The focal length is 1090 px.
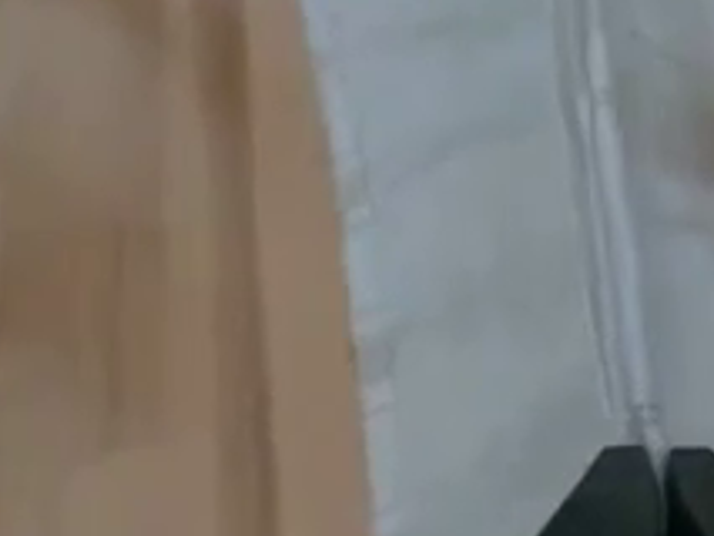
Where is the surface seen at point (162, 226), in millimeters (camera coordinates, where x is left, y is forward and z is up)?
(77, 476, 17)

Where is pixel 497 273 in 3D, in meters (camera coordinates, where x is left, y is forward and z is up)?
(-0.049, 0.368, -0.002)

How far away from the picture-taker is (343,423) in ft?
1.231

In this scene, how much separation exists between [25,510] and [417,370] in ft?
0.563

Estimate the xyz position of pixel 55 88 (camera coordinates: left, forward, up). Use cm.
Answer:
(14.2, 57.1, 8.7)

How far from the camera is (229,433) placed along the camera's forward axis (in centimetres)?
40.2

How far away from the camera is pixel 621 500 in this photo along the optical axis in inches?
3.46

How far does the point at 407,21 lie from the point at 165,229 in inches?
5.17

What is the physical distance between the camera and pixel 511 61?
0.410 m

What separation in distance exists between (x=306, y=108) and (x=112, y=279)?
10.7 centimetres

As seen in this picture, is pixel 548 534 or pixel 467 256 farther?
pixel 467 256

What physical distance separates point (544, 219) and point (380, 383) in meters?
0.079

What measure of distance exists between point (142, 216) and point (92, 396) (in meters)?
0.082

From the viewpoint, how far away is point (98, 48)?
56.6cm

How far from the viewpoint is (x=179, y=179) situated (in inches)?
19.09

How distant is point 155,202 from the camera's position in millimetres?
486

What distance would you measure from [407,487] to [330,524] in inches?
1.17

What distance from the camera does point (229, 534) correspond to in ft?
1.248

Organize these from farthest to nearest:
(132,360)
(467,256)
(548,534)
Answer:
(132,360) > (467,256) > (548,534)

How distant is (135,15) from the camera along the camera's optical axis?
1.852 ft

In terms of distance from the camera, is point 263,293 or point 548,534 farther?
point 263,293

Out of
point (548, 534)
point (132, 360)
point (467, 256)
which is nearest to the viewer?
point (548, 534)
